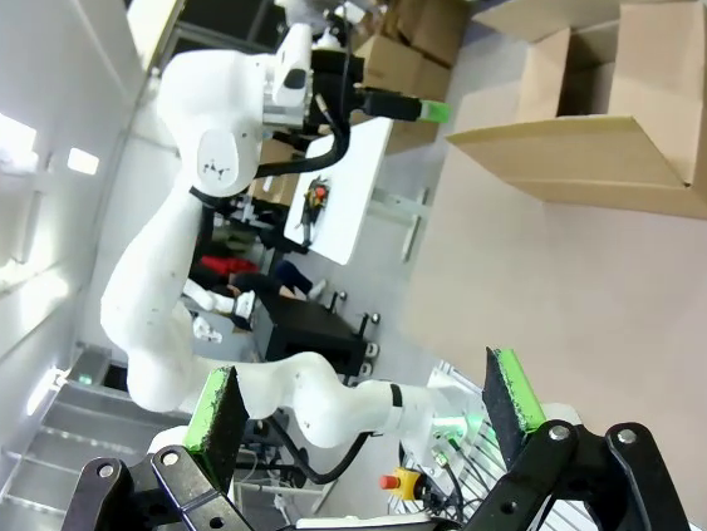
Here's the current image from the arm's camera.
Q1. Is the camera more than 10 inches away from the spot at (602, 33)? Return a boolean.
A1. True

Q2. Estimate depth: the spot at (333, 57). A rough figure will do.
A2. 19 inches.

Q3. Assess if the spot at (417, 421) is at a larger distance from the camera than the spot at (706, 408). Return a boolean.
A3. True

